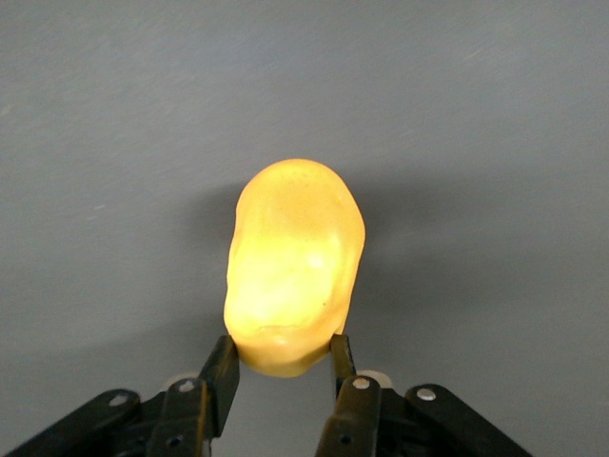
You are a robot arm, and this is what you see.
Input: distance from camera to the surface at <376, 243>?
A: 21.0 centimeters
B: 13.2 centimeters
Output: A
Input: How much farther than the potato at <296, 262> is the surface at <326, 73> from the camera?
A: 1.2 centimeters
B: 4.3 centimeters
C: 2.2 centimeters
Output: B
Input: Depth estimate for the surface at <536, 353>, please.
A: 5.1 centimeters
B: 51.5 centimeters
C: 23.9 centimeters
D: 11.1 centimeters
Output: C
